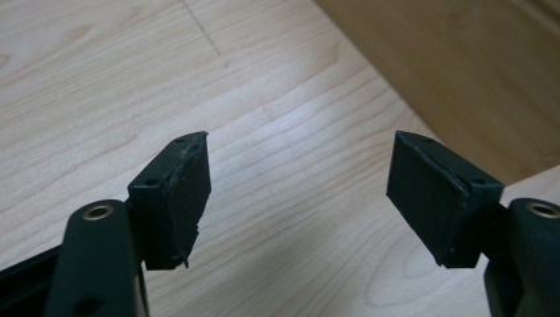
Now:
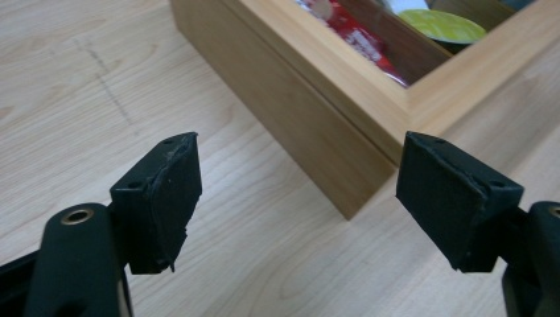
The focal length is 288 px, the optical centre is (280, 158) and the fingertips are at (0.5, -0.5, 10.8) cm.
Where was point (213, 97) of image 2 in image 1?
[315, 31]
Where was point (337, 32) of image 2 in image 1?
out of view
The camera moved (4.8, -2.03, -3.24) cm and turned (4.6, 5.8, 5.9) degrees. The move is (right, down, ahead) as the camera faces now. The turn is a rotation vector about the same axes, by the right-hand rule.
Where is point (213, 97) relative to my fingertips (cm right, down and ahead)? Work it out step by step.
Same point in image 1: (315, 31)
Lens distortion: small
Without the rotation = (315, 31) rotated by (-4.6, -5.8, -5.9) degrees = (274, 57)
Disparity in x = 274 − 213 = 61 px
Pixels from centre = 274 − 280 = -6 px
Depth = (focal length × move right − pixels from centre × move ahead) ÷ disparity = (288 × 4.8 − (-6) × (-3.24)) ÷ 61 = (1382.4 − 19.44) ÷ 61 = 1362.96 ÷ 61 = 22.3 cm
Right of the camera = (x − centre x) × depth ÷ focal length = (213 − 280) × 22.3 ÷ 288 = -5.2 cm
Down from the camera = (y − centre y) × depth ÷ focal length = (97 − 158) × 22.3 ÷ 288 = -4.7 cm
From the fingertips = (right, down, depth) − fingertips = (-5.2, -4.7, 22.3) − (0.5, -0.5, 10.8) = (-5.7, -4.2, 11.5) cm
Between the fingers? no
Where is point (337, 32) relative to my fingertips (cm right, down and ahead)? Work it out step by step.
Same point in image 1: out of view, so can't triangulate
Estimated depth ≈ 18.2 cm
Right of the camera = (x − centre x) × depth ÷ focal length = (337 − 280) × 18.2 ÷ 288 = 3.6 cm
Down from the camera = (y − centre y) × depth ÷ focal length = (32 − 158) × 18.2 ÷ 288 = -8.0 cm
From the fingertips = (right, down, depth) − fingertips = (3.6, -8.0, 18.2) − (0.5, -0.5, 10.8) = (3.1, -7.5, 7.4) cm
Between the fingers? no
